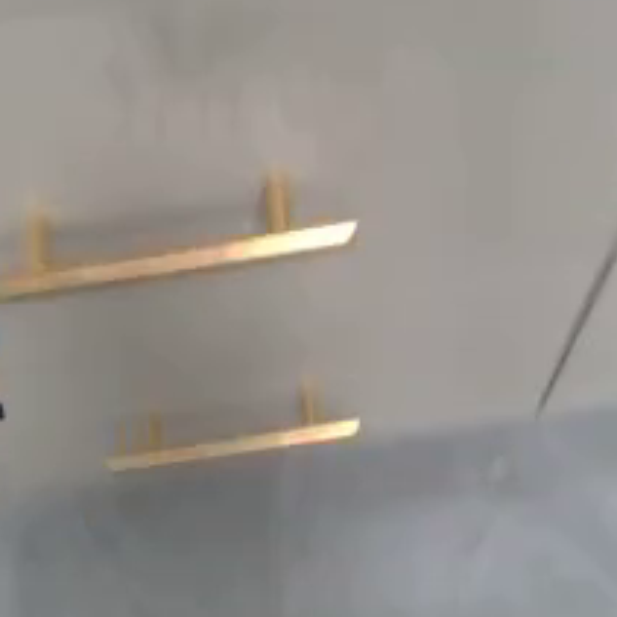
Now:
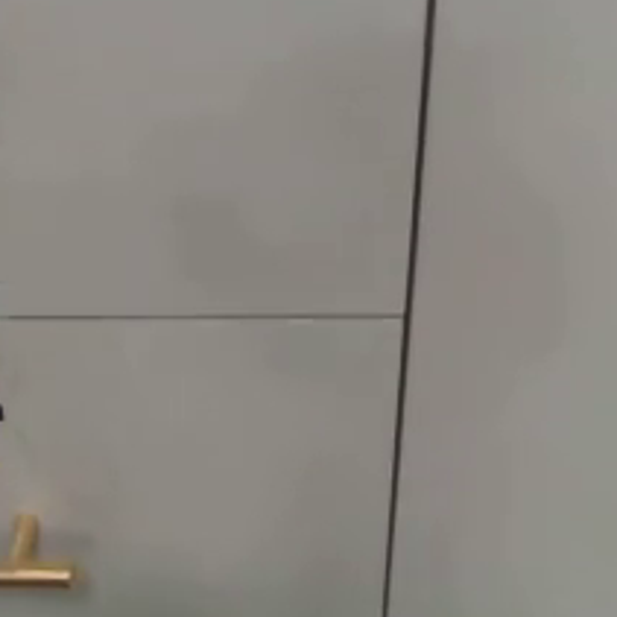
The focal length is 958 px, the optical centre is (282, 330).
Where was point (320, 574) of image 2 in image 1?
[555, 196]
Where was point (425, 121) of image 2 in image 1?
out of view
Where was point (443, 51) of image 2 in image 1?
out of view
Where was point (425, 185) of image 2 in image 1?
out of view
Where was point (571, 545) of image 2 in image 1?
out of view
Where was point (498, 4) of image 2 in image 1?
out of view
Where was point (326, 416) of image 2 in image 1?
[611, 28]
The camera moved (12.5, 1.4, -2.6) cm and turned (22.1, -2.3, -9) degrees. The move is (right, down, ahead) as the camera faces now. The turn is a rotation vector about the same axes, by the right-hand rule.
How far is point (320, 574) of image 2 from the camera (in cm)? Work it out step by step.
Same point in image 1: (555, 196)
Lens distortion: small
Without the rotation = (555, 196) rotated by (-22.1, 2.3, 9) degrees = (595, 621)
Parallax in x = 595 - 320 = 275 px
Pixels from centre = 595 - 282 = 313 px
Depth = (focal length × move right - pixels from centre × move ahead) / parallax = (958 × 12.5 - 313 × (-2.6)) / 275 = (11975 - (-813.8)) / 275 = 12788.8 / 275 = 46.5 cm
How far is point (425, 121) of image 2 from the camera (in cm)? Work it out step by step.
Same point in image 1: out of view, so can't triangulate
Estimated depth ≈ 29.9 cm
